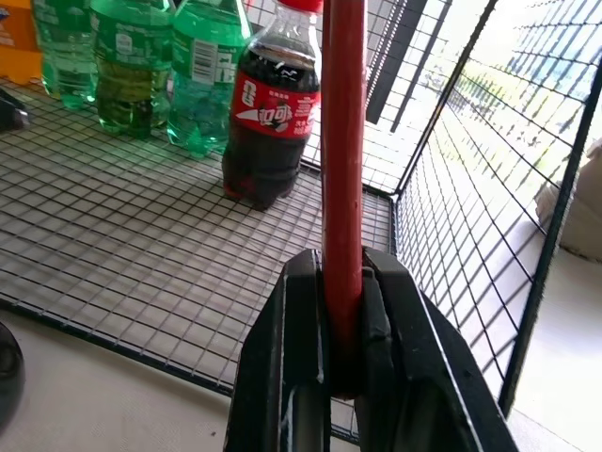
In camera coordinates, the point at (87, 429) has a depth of 14.3 centimetres.
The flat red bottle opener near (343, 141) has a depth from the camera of 6.6 centimetres.
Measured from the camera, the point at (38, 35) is 30.3 centimetres away.
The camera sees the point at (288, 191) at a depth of 29.9 centimetres.
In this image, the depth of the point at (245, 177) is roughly 27.4 centimetres.
